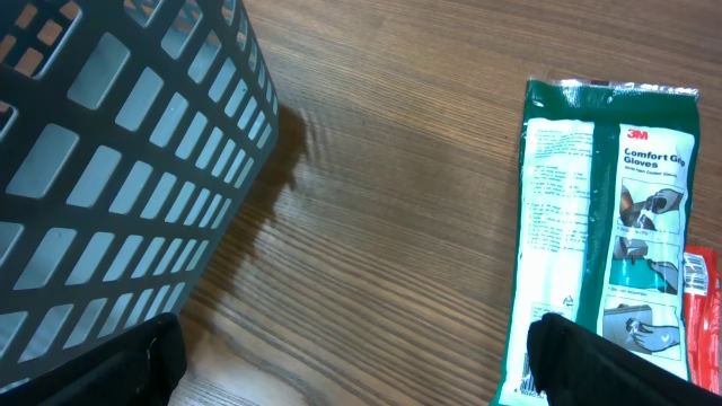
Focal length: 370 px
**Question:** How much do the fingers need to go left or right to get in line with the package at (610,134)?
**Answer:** The arm's lateral step to align the jaws with the package at (610,134) is 207 millimetres to the right.

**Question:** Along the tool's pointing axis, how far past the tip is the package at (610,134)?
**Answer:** Measured along the approach axis, the fingertips are short of the package at (610,134) by 226 millimetres.

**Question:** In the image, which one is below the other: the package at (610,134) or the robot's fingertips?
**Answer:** The robot's fingertips appear below the package at (610,134) in the image.

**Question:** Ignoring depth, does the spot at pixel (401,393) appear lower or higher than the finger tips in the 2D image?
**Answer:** The spot at pixel (401,393) is lower in the 2D image.

